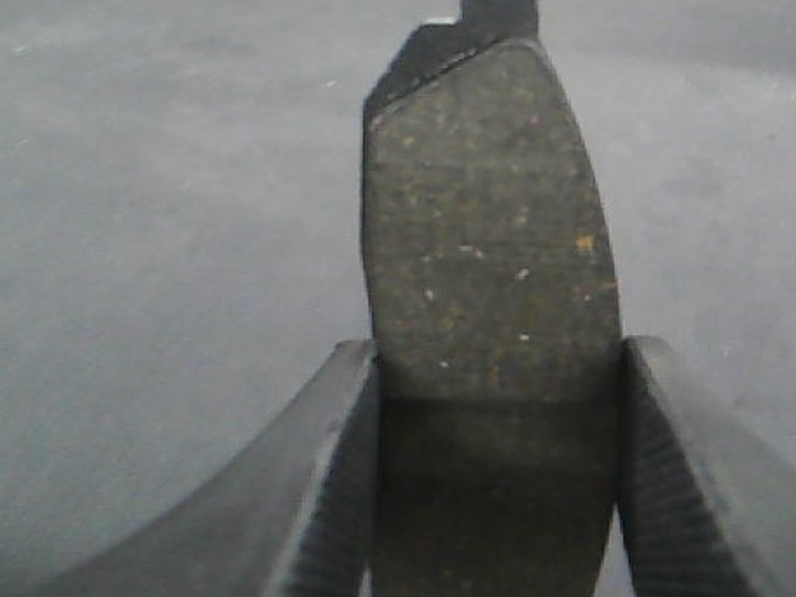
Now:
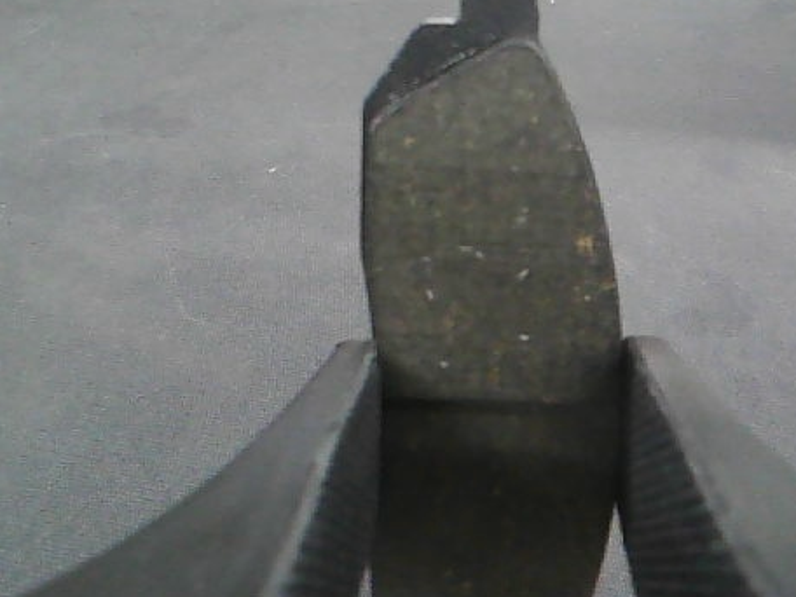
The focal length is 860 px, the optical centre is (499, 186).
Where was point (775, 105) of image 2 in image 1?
[750, 40]
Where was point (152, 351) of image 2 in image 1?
[253, 203]
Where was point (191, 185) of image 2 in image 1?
[264, 94]
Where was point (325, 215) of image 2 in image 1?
hidden
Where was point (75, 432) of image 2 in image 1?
[204, 251]
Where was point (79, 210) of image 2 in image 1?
[176, 110]
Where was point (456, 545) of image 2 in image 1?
moved
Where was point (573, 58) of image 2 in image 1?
[576, 4]
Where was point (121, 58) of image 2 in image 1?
[189, 1]
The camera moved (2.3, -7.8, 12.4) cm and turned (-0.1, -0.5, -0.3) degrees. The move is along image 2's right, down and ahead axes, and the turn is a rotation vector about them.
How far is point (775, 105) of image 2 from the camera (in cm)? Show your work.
Match in image 1: (750, 40)
Lens distortion: small
Corrected for the turn = (750, 40) rotated by (0.1, 0.5, 0.3) degrees = (759, 39)
Shift in y = 39 − 105 = -66 px
Pixels from centre = 39 − 186 = -147 px
Depth = (focal length × move down − pixels from centre × move ahead) ÷ shift = (860 × (-7.8) − (-147) × 12.4) ÷ (-66) = (-6708 − (-1822.8)) ÷ (-66) = -4885.2 ÷ (-66) = 74.0 cm
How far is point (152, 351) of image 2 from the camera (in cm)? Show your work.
Match in image 1: (253, 203)
Lens distortion: small
Corrected for the turn = (253, 203) rotated by (0.1, 0.5, 0.3) degrees = (261, 200)
Shift in y = 200 − 351 = -151 px
Pixels from centre = 200 − 186 = 14 px
Depth = (focal length × move down − pixels from centre × move ahead) ÷ shift = (860 × (-7.8) − 14 × 12.4) ÷ (-151) = (-6708 − 173.6) ÷ (-151) = -6881.6 ÷ (-151) = 45.6 cm
